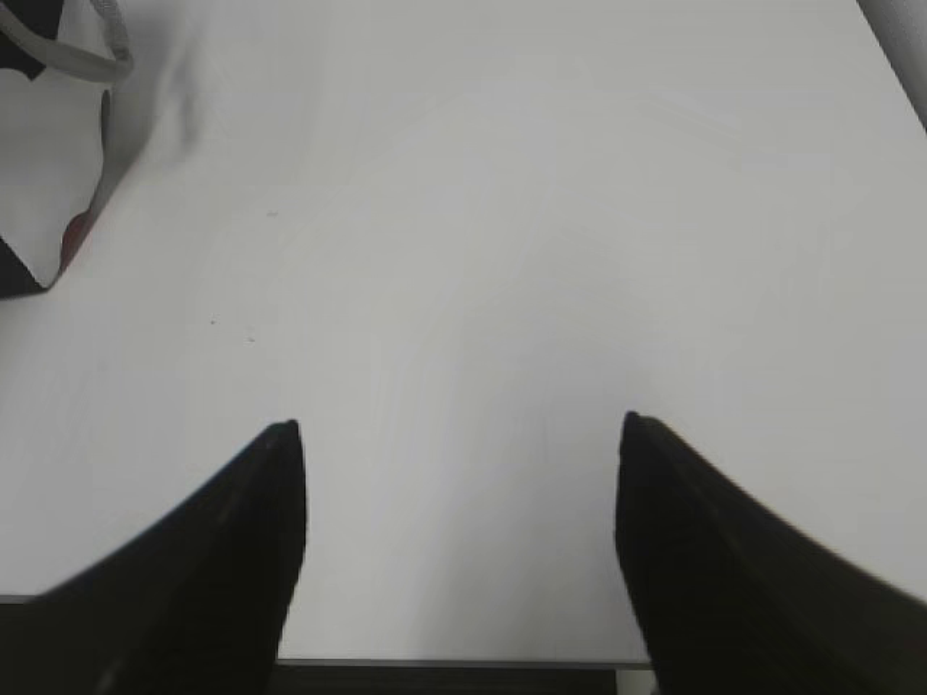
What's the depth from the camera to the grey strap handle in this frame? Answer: 0.385m
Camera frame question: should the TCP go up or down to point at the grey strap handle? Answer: Up
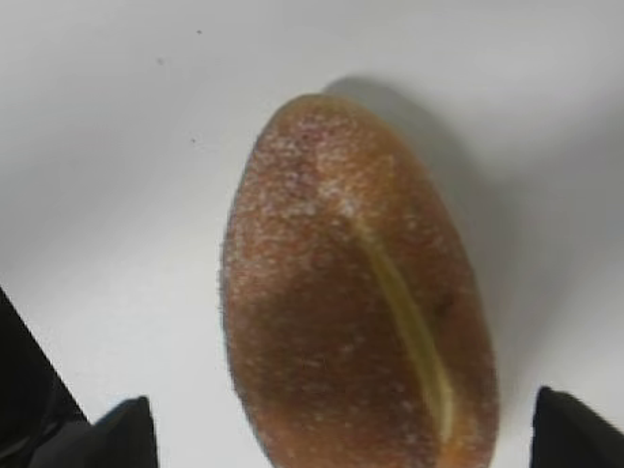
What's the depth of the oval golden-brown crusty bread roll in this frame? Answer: 0.138m
